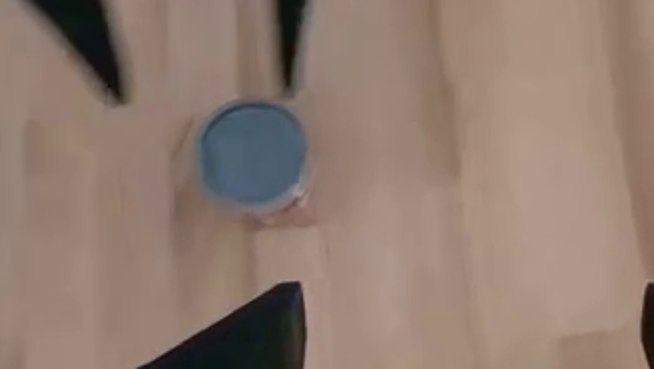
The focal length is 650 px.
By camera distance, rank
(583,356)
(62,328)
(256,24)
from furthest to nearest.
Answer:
(256,24) → (62,328) → (583,356)

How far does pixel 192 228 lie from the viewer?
426 mm

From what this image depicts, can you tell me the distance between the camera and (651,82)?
1.378 feet

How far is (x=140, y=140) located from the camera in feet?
1.45

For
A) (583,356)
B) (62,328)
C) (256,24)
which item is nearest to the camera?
(583,356)

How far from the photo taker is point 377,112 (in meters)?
0.43

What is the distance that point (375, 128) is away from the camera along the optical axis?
43.0cm

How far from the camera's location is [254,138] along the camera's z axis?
0.38m

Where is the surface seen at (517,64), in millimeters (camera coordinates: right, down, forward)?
(131, -82, 432)

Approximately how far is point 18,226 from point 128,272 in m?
0.08

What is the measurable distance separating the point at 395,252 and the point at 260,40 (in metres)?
0.17

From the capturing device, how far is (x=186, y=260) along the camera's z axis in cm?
42.1

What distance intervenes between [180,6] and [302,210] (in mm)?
166

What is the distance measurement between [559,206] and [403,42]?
15.3cm

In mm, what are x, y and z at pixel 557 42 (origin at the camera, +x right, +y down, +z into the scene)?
(160, -98, 433)

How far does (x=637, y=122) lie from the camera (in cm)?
41.4

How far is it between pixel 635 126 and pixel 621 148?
19 millimetres

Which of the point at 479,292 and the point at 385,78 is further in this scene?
the point at 385,78

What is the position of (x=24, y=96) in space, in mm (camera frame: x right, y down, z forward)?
(-195, -57, 458)

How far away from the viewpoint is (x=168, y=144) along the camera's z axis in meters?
0.44

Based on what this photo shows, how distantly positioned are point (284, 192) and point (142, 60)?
0.16m

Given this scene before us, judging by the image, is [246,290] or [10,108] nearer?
[246,290]
